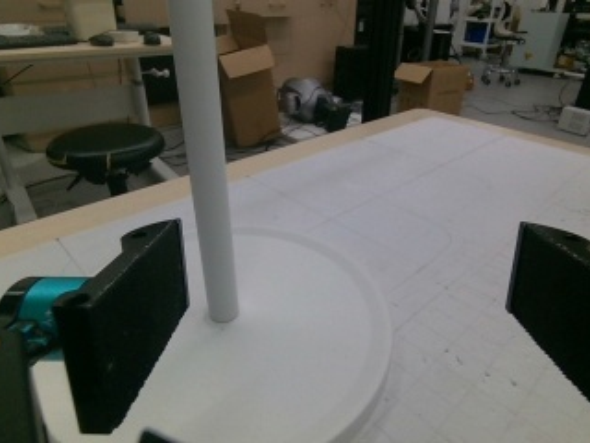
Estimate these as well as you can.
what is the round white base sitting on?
It's resting on the white-covered tabletop.
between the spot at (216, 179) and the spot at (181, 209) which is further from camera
The spot at (181, 209).
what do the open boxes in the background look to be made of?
They look like brown cardboard.
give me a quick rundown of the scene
A wrist or gripper camera view shows two black jaws, with a white upright rod on a round disc between them. The disc is on a white-covered table with a light wood-coloured edge. Behind it is a cluttered workshop or lab area with a black round stool, open boxes, cables and a desk.
